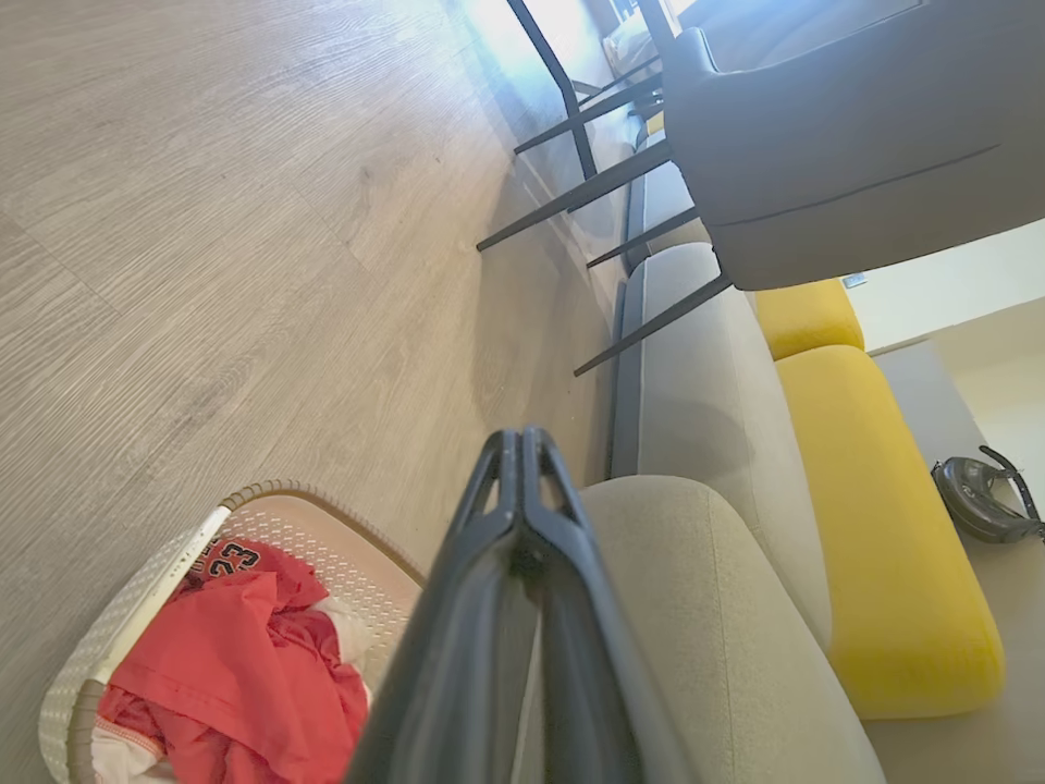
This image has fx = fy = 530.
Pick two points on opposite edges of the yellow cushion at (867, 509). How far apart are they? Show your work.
True size ≈ 116.5 cm
Opposite edges: (814, 349), (936, 716)
Apparent size = sqrt((936 - 814)^2 + (716 - 349)^2) = 387 px
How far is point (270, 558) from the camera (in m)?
0.448
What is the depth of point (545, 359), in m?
1.157
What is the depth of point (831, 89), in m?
0.784
